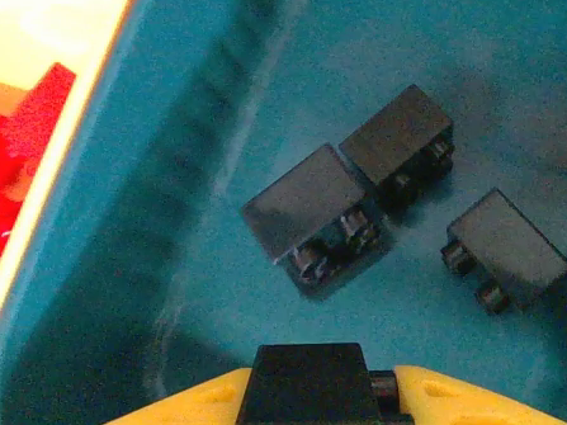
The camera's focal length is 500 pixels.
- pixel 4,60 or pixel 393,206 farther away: pixel 4,60
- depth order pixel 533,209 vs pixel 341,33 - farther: pixel 341,33
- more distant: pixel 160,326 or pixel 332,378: pixel 160,326
